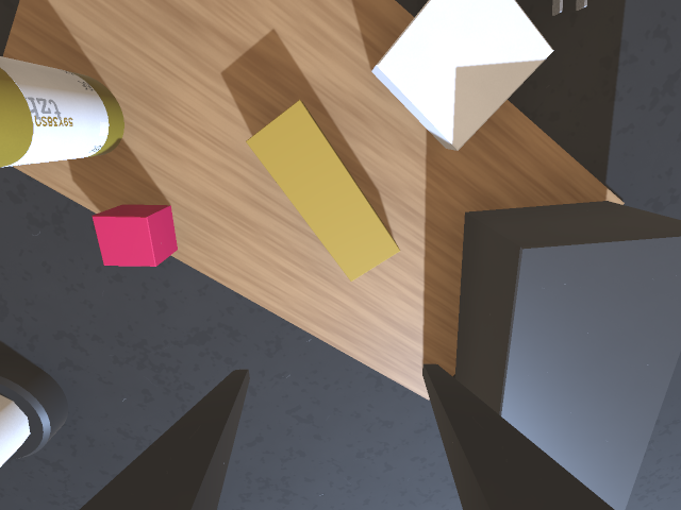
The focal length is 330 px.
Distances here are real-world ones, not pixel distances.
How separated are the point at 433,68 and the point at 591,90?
10.6cm

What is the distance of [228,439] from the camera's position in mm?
91

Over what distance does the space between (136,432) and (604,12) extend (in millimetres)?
447

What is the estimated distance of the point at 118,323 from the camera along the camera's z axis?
249mm

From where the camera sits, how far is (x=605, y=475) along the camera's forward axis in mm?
213

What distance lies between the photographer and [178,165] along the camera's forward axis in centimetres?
20.7

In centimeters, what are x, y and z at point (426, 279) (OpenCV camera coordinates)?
(6.2, 1.8, 24.0)

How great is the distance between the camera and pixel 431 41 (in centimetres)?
16.7

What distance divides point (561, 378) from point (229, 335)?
0.720 ft

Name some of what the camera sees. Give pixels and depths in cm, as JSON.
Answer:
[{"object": "block", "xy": [322, 190], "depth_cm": 19.3}, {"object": "box", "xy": [461, 64], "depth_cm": 17.1}]

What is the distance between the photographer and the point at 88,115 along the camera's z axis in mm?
169

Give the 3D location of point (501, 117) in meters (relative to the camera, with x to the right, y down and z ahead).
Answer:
(0.098, -0.084, 0.202)

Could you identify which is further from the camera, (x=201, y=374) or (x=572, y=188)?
(x=201, y=374)

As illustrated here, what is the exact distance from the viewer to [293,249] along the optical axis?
22.9 centimetres

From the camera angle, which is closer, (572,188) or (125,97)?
(125,97)

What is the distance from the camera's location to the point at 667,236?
156mm

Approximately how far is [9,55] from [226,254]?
0.159m

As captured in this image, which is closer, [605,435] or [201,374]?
[605,435]
